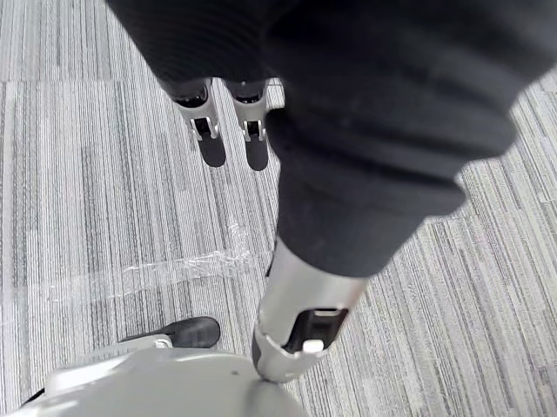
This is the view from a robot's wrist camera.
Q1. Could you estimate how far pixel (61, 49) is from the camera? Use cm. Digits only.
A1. 58.6

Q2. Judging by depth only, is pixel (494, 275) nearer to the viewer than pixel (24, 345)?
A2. no

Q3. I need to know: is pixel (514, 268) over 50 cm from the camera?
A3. yes

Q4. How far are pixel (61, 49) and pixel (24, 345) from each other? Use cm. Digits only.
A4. 61.5

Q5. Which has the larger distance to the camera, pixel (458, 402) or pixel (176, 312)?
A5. pixel (458, 402)

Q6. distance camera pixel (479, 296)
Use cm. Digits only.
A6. 78.0

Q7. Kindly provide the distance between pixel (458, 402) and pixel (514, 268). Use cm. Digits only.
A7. 48.4

